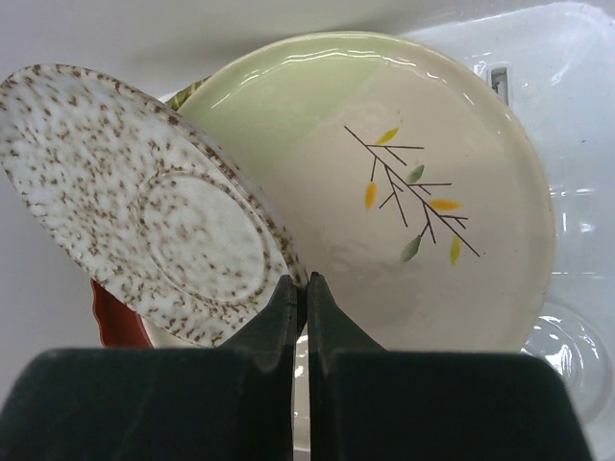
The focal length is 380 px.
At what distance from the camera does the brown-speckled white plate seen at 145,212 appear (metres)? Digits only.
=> 0.171
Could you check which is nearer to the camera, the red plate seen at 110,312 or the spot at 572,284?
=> spot at 572,284
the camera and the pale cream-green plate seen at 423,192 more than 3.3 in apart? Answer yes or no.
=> yes
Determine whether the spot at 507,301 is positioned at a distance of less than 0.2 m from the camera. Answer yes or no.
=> yes
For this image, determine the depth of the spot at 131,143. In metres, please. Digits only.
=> 0.154
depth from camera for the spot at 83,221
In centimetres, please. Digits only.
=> 18.7
